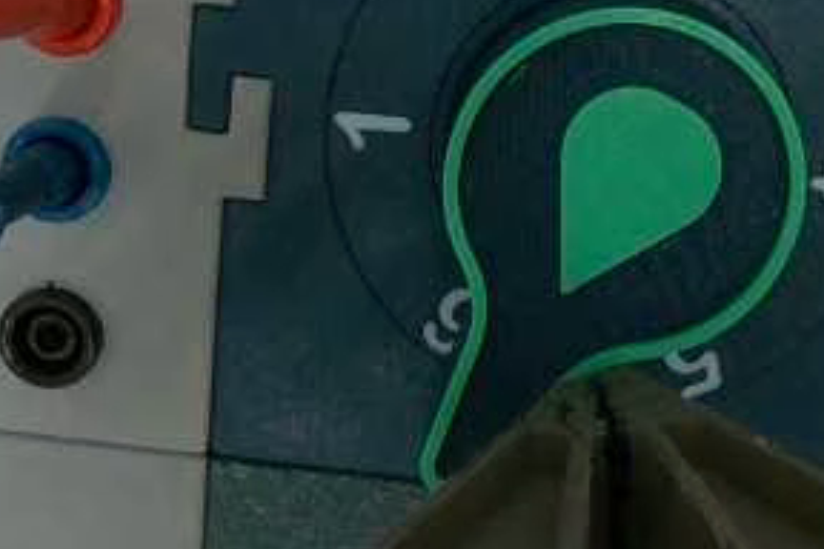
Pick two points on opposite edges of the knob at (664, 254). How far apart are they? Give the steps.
True size ≈ 3.9 cm
Opposite edges: (448, 237), (785, 264)
Apparent size = √((785 - 448)² + (264 - 237)²) = 338 px
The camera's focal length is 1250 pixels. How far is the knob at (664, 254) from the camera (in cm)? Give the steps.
Distance = focal length × true size / apparent size = 1250 × 3.9 / 338 = 14.4 cm
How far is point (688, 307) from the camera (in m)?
0.146
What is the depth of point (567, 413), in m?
0.125
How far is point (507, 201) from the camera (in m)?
0.142
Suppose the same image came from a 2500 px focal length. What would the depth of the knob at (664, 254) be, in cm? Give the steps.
Distance = focal length × true size / apparent size = 2500 × 3.9 / 338 = 28.8 cm
